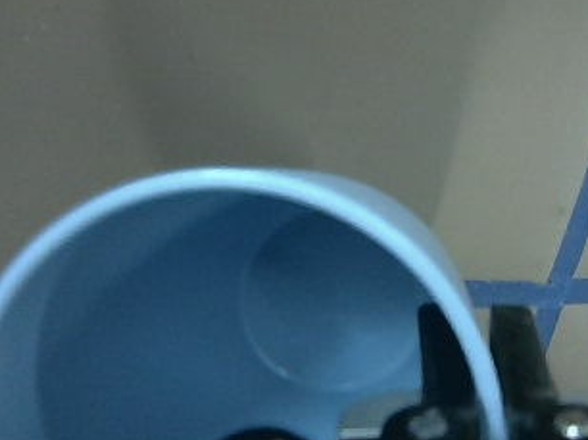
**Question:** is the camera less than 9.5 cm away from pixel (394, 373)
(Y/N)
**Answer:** N

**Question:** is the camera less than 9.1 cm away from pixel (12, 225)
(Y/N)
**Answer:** N

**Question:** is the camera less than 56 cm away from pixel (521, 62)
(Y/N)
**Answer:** Y

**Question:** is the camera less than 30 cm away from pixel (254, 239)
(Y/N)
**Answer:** Y

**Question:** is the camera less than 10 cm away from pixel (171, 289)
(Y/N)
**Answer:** N

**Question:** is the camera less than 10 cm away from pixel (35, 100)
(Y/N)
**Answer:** N

